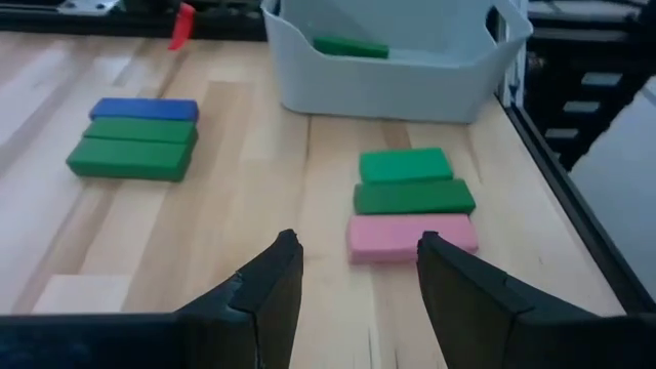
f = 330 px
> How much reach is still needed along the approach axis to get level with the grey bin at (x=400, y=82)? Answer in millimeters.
170 mm
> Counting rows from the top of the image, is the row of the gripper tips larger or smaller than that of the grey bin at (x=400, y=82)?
larger
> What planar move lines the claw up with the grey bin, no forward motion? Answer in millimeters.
42 mm to the right, 44 mm up
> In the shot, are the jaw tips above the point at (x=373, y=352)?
yes
